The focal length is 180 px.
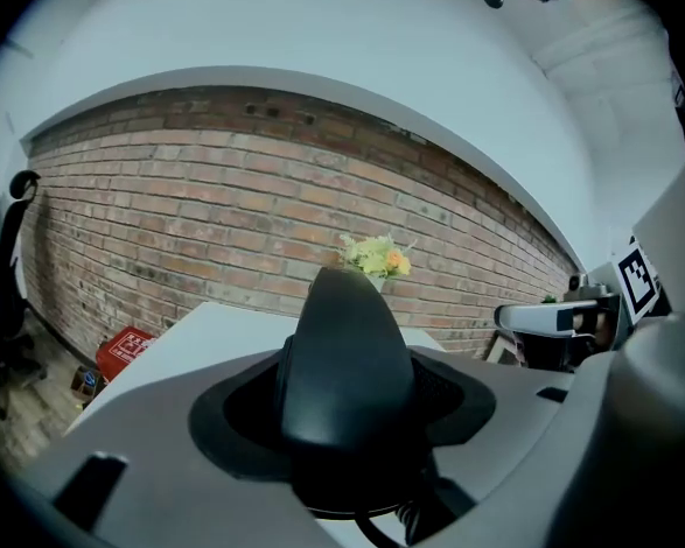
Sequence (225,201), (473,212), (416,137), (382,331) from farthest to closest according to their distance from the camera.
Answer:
(473,212) > (416,137) > (225,201) > (382,331)

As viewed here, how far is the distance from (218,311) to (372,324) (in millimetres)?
526

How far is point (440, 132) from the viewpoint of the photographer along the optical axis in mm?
389

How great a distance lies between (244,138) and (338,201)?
346 mm

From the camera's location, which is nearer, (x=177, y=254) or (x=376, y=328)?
(x=376, y=328)

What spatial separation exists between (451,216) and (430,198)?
0.115 metres

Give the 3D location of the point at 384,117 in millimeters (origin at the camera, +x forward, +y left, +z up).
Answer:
(399, -125, 459)

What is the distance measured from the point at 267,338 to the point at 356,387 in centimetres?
42.2

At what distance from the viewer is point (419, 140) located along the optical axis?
48.5cm

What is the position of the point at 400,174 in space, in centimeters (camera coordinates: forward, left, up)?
(50.7, -19.1, 32.3)

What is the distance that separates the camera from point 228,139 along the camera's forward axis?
38.2 cm

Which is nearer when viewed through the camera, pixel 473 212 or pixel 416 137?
pixel 416 137

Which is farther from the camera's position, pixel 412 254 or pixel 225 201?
pixel 412 254

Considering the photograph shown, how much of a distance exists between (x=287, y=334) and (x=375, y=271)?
290 millimetres

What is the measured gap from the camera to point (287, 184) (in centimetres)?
45.3

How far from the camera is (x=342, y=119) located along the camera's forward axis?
430 mm

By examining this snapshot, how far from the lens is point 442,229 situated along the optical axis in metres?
0.582

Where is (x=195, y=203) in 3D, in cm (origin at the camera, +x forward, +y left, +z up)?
(40.8, 43.7, 20.4)

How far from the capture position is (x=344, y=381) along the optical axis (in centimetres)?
6.9

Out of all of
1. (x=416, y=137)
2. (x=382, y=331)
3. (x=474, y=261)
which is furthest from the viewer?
(x=474, y=261)

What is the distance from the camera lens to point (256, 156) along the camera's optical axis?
415mm

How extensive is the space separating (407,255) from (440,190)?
272mm

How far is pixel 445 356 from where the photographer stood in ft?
0.263
